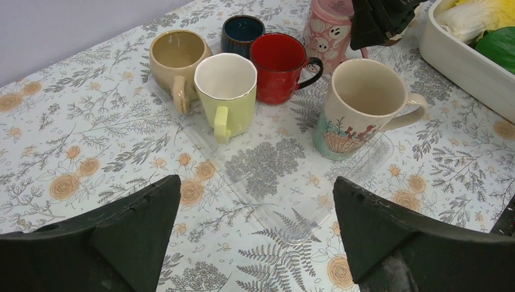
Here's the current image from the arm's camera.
The range from the camera to the handle located at x=222, y=133 is 0.325 meters.
Measured against the claw, the pink mug located at x=326, y=36 lies right.
Relative to the camera, the red mug located at x=279, y=58 sits at a depth of 0.454 meters.
